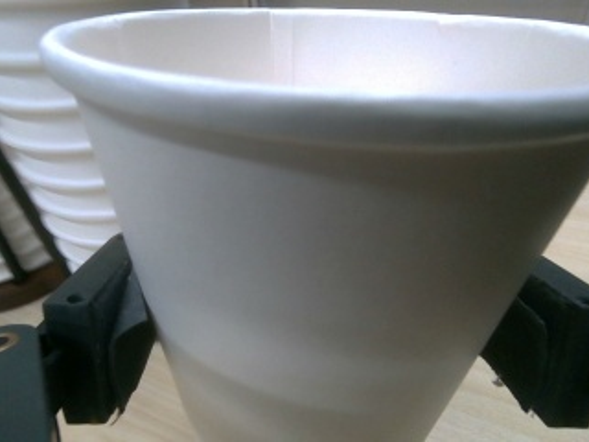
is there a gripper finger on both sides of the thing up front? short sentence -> Yes, there's a black finger on each side of it.
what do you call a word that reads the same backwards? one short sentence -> It's called a palindrome.
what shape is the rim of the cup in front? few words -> Round, with a rolled edge
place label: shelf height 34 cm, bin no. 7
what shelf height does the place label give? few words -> 34 cm
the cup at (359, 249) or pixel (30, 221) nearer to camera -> It looks like the cup at (359, 249) is nearer.
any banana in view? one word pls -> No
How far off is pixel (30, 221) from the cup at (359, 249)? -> About 184 millimeters apart.
